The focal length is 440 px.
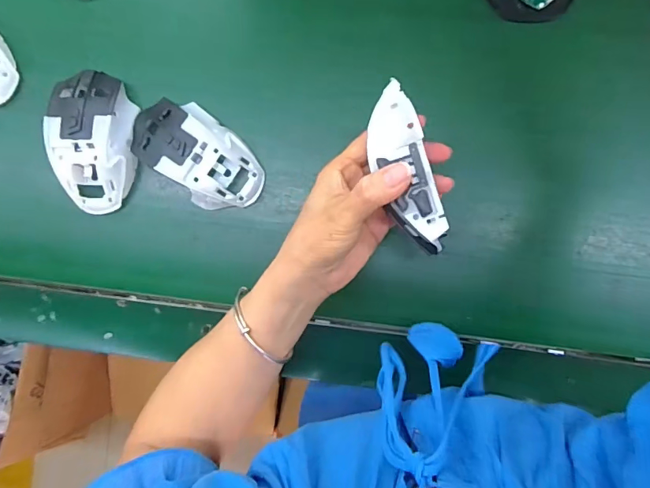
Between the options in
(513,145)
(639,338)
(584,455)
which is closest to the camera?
(584,455)

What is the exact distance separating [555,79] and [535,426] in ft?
0.966

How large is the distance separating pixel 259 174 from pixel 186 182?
0.061 meters

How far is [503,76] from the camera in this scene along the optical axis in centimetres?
41.5

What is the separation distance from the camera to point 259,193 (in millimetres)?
387

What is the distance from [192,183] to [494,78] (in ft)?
0.969

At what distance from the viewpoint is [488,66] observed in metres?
0.418

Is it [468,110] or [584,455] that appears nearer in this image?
[584,455]

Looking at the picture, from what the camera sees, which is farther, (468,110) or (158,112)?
(468,110)

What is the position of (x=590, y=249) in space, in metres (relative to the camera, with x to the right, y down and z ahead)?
(0.235, 0.005, 0.391)

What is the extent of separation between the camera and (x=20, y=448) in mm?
779

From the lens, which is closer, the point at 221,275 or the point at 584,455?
the point at 584,455

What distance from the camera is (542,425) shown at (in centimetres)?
28.4

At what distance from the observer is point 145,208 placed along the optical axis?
0.397 m

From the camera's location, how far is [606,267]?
38.4cm

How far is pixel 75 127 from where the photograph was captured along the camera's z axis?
358mm

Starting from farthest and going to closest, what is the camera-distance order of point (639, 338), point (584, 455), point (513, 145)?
point (513, 145) > point (639, 338) > point (584, 455)

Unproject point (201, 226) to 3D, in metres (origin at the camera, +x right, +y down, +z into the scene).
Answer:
(-0.110, -0.016, 0.393)

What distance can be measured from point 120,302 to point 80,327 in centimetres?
4.4

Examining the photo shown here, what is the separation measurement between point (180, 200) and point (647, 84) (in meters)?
0.403

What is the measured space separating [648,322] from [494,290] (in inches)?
4.94

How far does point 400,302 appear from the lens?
1.528 ft

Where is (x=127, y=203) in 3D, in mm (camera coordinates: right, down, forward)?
(-177, -36, 396)
